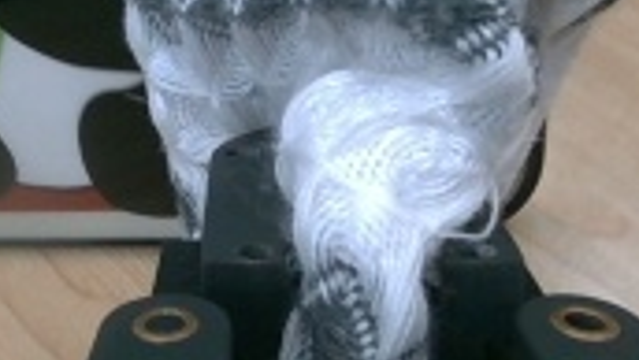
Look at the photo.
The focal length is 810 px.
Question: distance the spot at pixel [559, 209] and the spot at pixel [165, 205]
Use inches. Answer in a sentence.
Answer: The straight-line distance between the spot at pixel [559, 209] and the spot at pixel [165, 205] is 3.5 in.

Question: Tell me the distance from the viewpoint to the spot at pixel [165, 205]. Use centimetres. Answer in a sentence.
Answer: The spot at pixel [165, 205] is at a depth of 18.3 cm.

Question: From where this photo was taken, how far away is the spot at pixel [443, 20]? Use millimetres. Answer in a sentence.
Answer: The estimated depth of the spot at pixel [443, 20] from the camera is 74 mm.

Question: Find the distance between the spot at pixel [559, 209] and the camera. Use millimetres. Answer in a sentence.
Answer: Relative to the camera, the spot at pixel [559, 209] sits at a depth of 187 mm.

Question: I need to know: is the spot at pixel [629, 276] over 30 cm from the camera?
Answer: no

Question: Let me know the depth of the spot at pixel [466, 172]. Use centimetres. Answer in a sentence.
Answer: The spot at pixel [466, 172] is at a depth of 7.9 cm.

